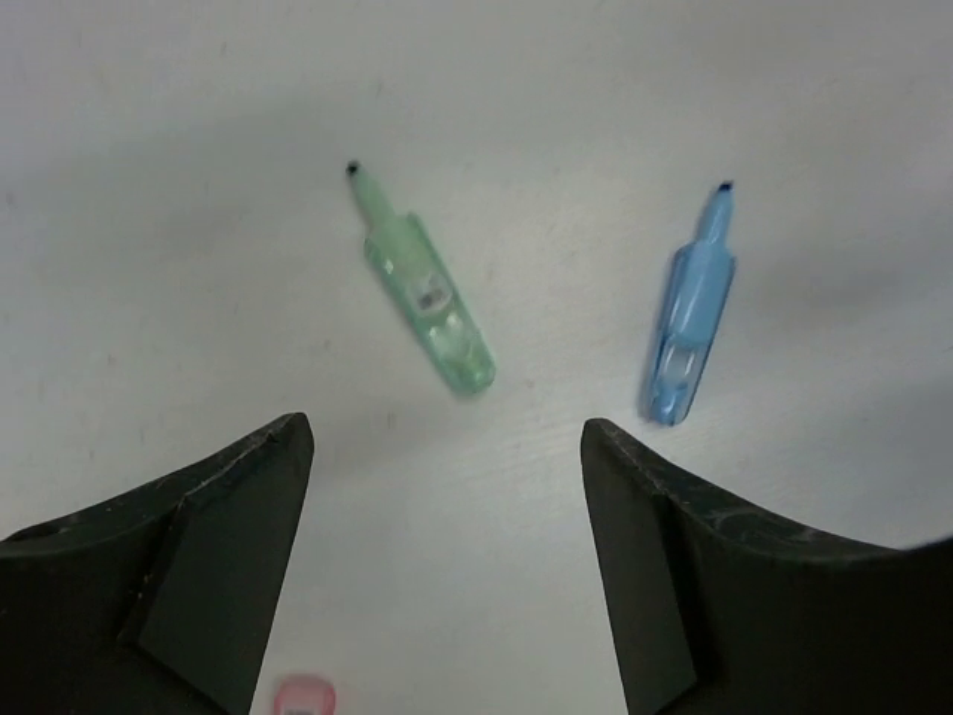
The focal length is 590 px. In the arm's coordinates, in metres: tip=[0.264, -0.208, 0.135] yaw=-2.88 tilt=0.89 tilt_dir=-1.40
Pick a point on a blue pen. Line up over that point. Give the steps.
Blue pen: at (703, 264)
Where the gripper would land: (424, 400)
Error right in the picture ≈ 0.126 m
Error up in the picture ≈ 0.062 m
Picture right, in the arm's axes = (cos(yaw), sin(yaw)) = (cos(-2.88), sin(-2.88)) = (-0.966, -0.259)
Picture up, in the arm's axes = (-sin(yaw), cos(yaw)) = (0.259, -0.966)
Move = error right × picture right + error up × picture up = 0.126 × (-0.966, -0.259) + 0.062 × (0.259, -0.966) = (-0.106, -0.093) m
Target = tip + move = (0.264, -0.208) + (-0.106, -0.093) = (0.158, -0.301) m
Length of the move = √((-0.106)² + (-0.093)²) = 0.141 m
Lined up already (within 0.02 m)? 0.141 ≥ 0.02, so no
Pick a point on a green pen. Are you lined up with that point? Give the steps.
Green pen: at (398, 249)
Where the gripper would land: (424, 400)
Error right in the picture ≈ -0.012 m
Error up in the picture ≈ 0.066 m
Picture right, in the arm's axes = (cos(yaw), sin(yaw)) = (cos(-2.88), sin(-2.88)) = (-0.966, -0.259)
Picture up, in the arm's axes = (-sin(yaw), cos(yaw)) = (0.259, -0.966)
Move = error right × picture right + error up × picture up = -0.012 × (-0.966, -0.259) + 0.066 × (0.259, -0.966) = (0.029, -0.061) m
Target = tip + move = (0.264, -0.208) + (0.029, -0.061) = (0.293, -0.269) m
Length of the move = √(0.029² + (-0.061)²) = 0.068 m
Lined up (within 0.02 m)? 0.068 ≥ 0.02, so no
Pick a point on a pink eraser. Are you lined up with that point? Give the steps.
Pink eraser: at (303, 693)
Where the gripper would land: (424, 400)
Error right in the picture ≈ -0.055 m
Error up in the picture ≈ -0.135 m
Picture right, in the arm's axes = (cos(yaw), sin(yaw)) = (cos(-2.88), sin(-2.88)) = (-0.966, -0.259)
Picture up, in the arm's axes = (-sin(yaw), cos(yaw)) = (0.259, -0.966)
Move = error right × picture right + error up × picture up = -0.055 × (-0.966, -0.259) + (-0.135) × (0.259, -0.966) = (0.018, 0.145) m
Target = tip + move = (0.264, -0.208) + (0.018, 0.145) = (0.282, -0.063) m
Length of the move = √(0.018² + 0.145²) = 0.146 m
Lined up (within 0.02 m)? 0.146 ≥ 0.02, so no
